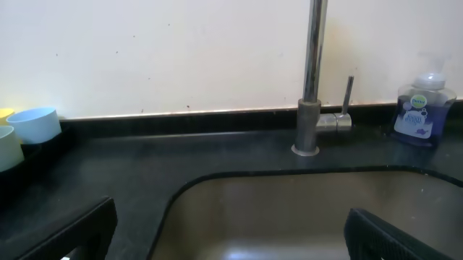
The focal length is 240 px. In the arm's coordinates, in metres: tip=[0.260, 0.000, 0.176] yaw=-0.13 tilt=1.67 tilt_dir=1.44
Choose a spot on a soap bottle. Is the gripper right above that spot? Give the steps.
Soap bottle: pixel (427, 100)
Spot straight below the gripper: below the picture
Gap right in the picture ≈ 0.268 m
Gap up in the picture ≈ 0.280 m
Picture right, in the arm's axes = (cos(yaw), sin(yaw)) = (cos(-0.13), sin(-0.13)) = (0.992, -0.130)
Picture up, in the arm's axes = (-sin(yaw), cos(yaw)) = (0.130, 0.992)
Move = gap right × picture right + gap up × picture up = 0.268 × (0.992, -0.130) + 0.280 × (0.130, 0.992) = (0.302, 0.243) m
Goal = tip + move = (0.260, 0.000) + (0.302, 0.243) = (0.562, 0.243) m
Distance to move = √(0.302² + 0.243²) = 0.388 m
Lined up (within 0.02 m)? 0.388 ≥ 0.02, so no
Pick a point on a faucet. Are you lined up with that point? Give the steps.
Faucet: pixel (314, 123)
Spot straight below the gripper: below the picture
Gap right in the picture ≈ 0.101 m
Gap up in the picture ≈ 0.268 m
Picture right, in the arm's axes = (cos(yaw), sin(yaw)) = (cos(-0.13), sin(-0.13)) = (0.992, -0.130)
Picture up, in the arm's axes = (-sin(yaw), cos(yaw)) = (0.130, 0.992)
Move = gap right × picture right + gap up × picture up = 0.101 × (0.992, -0.130) + 0.268 × (0.130, 0.992) = (0.135, 0.253) m
Goal = tip + move = (0.260, 0.000) + (0.135, 0.253) = (0.395, 0.253) m
Distance to move = √(0.135² + 0.253²) = 0.287 m
Lined up (within 0.02 m)? 0.287 ≥ 0.02, so no
